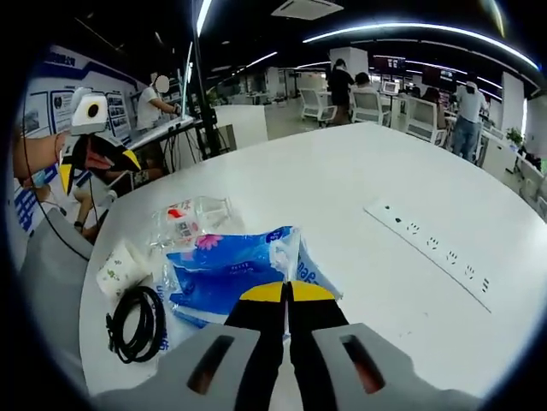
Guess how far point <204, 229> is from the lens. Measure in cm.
24.8 cm.
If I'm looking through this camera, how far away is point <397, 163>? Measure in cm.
Maybe 40.9 cm.
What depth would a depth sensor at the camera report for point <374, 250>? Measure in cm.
Somewhere near 21.2 cm.
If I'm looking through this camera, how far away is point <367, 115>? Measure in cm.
Depth: 227.0 cm.
